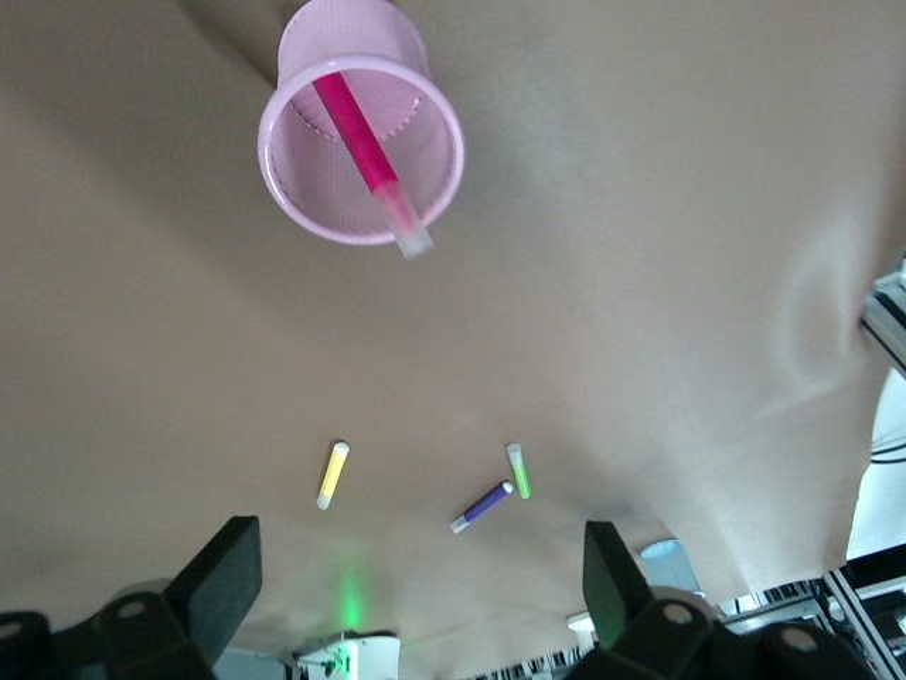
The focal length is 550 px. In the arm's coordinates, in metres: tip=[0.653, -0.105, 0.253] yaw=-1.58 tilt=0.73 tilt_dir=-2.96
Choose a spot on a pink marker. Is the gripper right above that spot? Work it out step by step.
Pink marker: pixel (404, 223)
Going straight down, the gripper lands at: (378, 240)
Gap right in the image ≈ 0.013 m
Gap up in the image ≈ 0.014 m
Image right, in the arm's axes = (cos(yaw), sin(yaw)) = (cos(-1.58), sin(-1.58)) = (-0.009, -1.000)
Image up, in the arm's axes = (-sin(yaw), cos(yaw)) = (1.000, -0.009)
Move = gap right * image right + gap up * image up = 0.013 * (-0.009, -1.000) + 0.014 * (1.000, -0.009) = (0.014, -0.013) m
Target = tip + move = (0.653, -0.105) + (0.014, -0.013) = (0.667, -0.118) m
Distance to move = sqrt(0.014^2 + (-0.013)^2) = 0.019 m
Lined up (within 0.02 m)? 0.019 < 0.02, so yes
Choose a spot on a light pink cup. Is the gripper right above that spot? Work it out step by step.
Light pink cup: pixel (363, 38)
Going straight down, the gripper lands at: (378, 240)
Gap right in the image ≈ 0.004 m
Gap up in the image ≈ 0.087 m
Image right, in the arm's axes = (cos(yaw), sin(yaw)) = (cos(-1.58), sin(-1.58)) = (-0.009, -1.000)
Image up, in the arm's axes = (-sin(yaw), cos(yaw)) = (1.000, -0.009)
Move = gap right * image right + gap up * image up = 0.004 * (-0.009, -1.000) + 0.087 * (1.000, -0.009) = (0.087, -0.005) m
Target = tip + move = (0.653, -0.105) + (0.087, -0.005) = (0.740, -0.110) m
Distance to move = sqrt(0.087^2 + (-0.005)^2) = 0.087 m
Lined up (within 0.02 m)? 0.087 >= 0.02, so no
